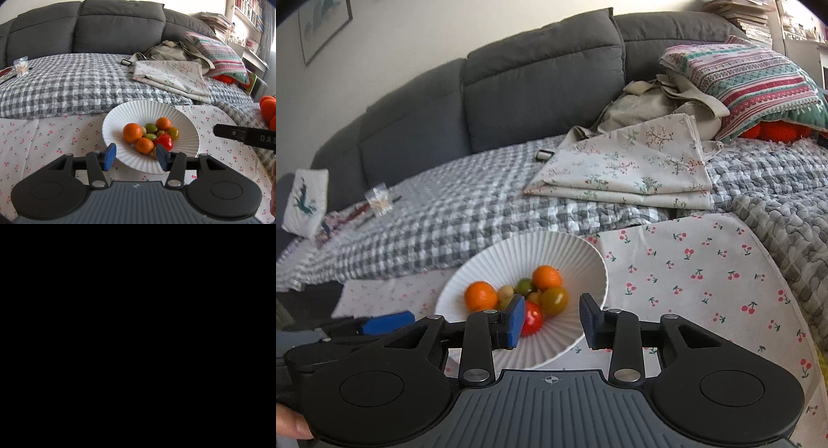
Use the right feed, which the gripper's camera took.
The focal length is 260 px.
### How wide does the olive-yellow tomato near 553,300 measure? [cm] A rough figure will do. Reply in plain English.
Side to side, the width of the olive-yellow tomato near 553,300 is about 3 cm.

### What is the true 3D distance from the cherry-print cloth near 707,276 to the white ribbed bowl near 572,251? [cm] A rough figure will do. Reply in plain English.
The 3D distance between the cherry-print cloth near 707,276 and the white ribbed bowl near 572,251 comes to 17 cm.

